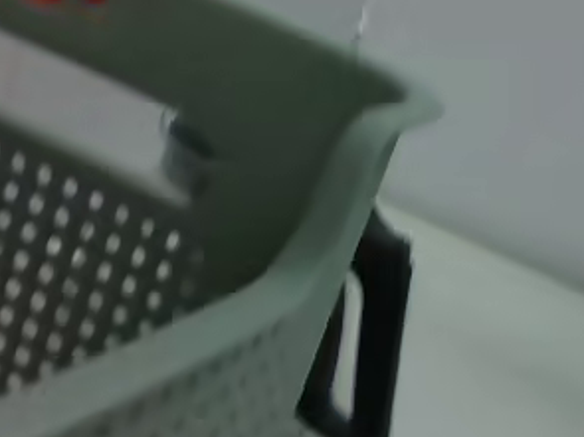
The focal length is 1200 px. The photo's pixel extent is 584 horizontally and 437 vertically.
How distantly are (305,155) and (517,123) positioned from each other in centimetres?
57.0

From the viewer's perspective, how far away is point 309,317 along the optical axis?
29.1cm

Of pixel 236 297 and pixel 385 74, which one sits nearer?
pixel 236 297

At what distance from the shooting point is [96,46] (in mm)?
372

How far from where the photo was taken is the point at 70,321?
0.390 m

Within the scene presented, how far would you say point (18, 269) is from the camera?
395 millimetres

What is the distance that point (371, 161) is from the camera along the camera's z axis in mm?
257

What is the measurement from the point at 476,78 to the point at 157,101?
559 mm

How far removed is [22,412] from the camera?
17.5 centimetres

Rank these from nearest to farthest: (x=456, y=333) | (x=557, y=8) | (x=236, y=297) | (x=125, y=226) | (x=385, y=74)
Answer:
(x=236, y=297) < (x=385, y=74) < (x=125, y=226) < (x=456, y=333) < (x=557, y=8)

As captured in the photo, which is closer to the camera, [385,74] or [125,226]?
[385,74]

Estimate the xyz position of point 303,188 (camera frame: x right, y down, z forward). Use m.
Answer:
(0.003, -0.008, 0.344)

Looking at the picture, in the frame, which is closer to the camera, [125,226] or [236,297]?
[236,297]

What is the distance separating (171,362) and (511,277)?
0.659 metres

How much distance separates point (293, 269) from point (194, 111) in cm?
11.8

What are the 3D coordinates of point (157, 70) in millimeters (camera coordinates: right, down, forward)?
(-40, -44, 364)

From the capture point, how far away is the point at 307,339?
0.298 metres

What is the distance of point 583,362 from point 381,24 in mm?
321

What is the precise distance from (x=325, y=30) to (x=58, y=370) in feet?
1.692

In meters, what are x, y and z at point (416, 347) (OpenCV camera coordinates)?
(0.069, 0.072, 0.667)

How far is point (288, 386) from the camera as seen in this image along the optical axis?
302mm

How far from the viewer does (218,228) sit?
1.186 ft

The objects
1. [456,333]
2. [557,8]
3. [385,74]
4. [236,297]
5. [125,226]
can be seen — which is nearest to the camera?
[236,297]
